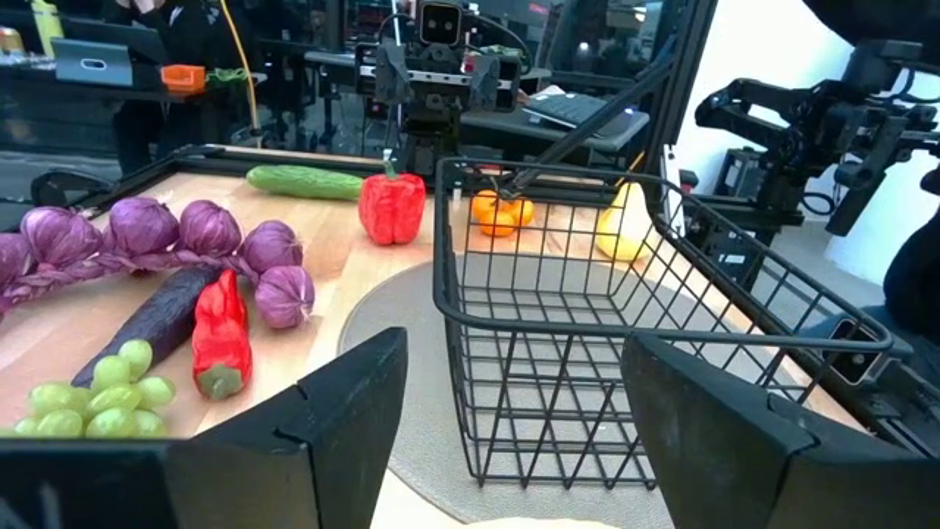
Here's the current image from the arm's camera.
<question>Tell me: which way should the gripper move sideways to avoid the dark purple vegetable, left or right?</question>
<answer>right</answer>
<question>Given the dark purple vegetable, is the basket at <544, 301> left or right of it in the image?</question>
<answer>right</answer>
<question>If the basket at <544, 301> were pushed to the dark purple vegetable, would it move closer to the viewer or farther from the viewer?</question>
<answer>closer</answer>
